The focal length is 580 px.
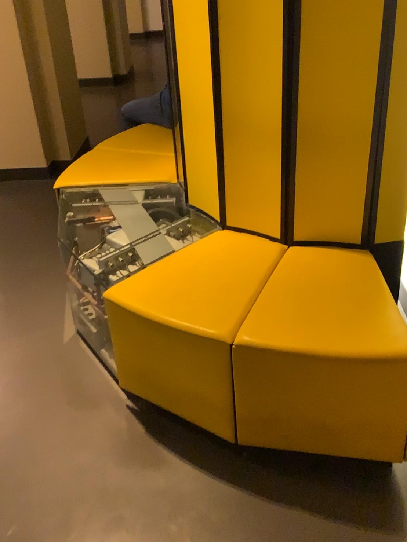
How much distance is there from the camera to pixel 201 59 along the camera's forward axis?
2.10 m

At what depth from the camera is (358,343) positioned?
164 cm

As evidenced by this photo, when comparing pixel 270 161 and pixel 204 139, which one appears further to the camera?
pixel 204 139

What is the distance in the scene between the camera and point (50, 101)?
3978 millimetres

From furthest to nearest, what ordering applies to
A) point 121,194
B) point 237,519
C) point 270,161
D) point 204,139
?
1. point 121,194
2. point 204,139
3. point 270,161
4. point 237,519

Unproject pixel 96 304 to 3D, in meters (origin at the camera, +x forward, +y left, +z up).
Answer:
(2.26, 0.41, -0.13)

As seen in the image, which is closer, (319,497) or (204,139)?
(319,497)

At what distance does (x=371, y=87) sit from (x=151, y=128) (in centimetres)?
185

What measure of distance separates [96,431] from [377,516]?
96 cm

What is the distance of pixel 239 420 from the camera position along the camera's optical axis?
185 cm

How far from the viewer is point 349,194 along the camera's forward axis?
202 cm

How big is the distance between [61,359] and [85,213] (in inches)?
25.9

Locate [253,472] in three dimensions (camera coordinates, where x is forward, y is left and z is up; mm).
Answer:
(1905, -161, -643)

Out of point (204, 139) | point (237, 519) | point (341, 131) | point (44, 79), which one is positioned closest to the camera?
point (237, 519)

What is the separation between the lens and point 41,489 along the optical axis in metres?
1.89

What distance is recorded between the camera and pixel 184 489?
73.2 inches

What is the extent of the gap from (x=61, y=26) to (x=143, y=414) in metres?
2.81

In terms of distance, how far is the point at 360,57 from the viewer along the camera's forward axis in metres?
1.77

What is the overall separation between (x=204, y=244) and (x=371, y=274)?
0.61 m

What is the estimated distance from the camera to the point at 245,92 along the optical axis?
195 centimetres

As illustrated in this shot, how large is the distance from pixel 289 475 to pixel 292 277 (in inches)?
24.7

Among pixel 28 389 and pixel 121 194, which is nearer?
pixel 28 389

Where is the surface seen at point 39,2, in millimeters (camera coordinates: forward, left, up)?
(3648, 1049, 1715)
